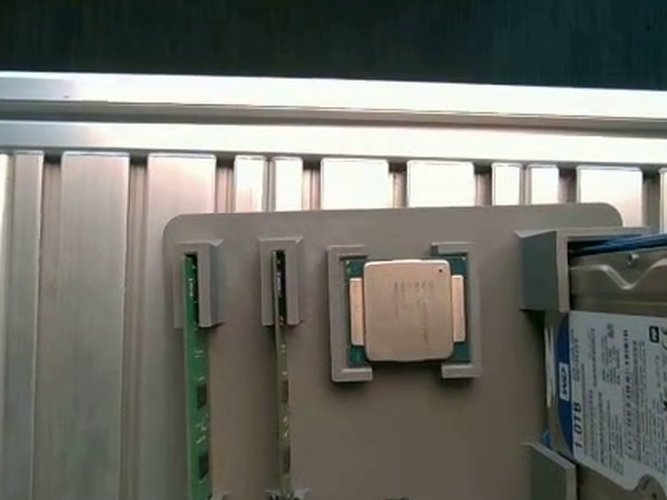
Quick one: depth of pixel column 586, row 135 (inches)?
12.1 in
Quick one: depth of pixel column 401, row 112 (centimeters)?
29.9 cm
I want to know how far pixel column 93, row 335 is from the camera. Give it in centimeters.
28.3 cm
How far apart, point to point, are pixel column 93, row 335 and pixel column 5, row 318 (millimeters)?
42 mm
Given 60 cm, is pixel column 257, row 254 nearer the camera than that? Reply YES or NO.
YES
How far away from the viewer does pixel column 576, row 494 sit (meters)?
0.246 m
